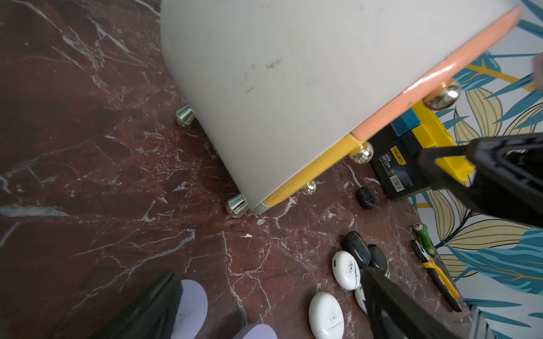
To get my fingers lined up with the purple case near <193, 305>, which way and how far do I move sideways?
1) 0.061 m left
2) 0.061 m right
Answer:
1)
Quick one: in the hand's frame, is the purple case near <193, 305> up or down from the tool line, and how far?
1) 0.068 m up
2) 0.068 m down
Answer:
2)
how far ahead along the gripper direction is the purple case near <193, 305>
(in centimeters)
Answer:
2.5 cm
